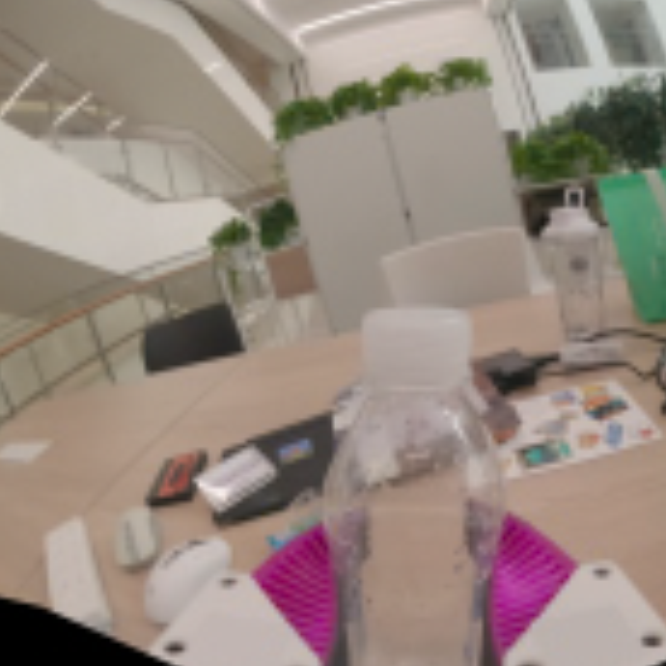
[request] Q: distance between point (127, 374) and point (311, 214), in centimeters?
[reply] 285.9 cm
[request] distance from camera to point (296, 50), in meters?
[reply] 6.384 m
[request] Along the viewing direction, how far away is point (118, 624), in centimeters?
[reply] 29.2 cm
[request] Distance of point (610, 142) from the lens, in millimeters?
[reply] 3417 mm
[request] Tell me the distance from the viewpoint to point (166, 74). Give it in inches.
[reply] 166.2 in
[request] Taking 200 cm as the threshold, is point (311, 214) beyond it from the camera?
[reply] yes
